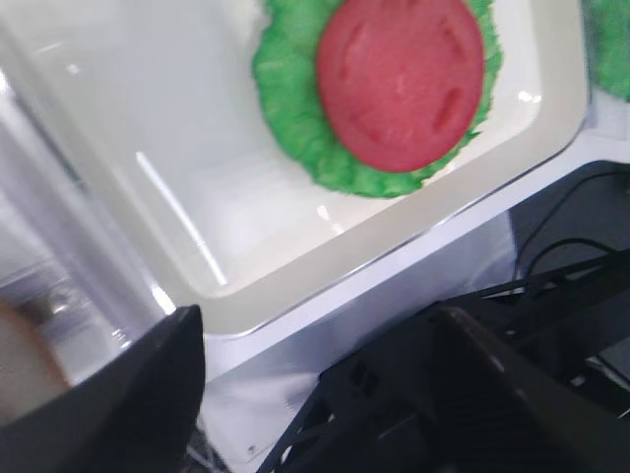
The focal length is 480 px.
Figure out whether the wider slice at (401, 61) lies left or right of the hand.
Right.
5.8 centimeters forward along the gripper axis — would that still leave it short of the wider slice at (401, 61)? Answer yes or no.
Yes.
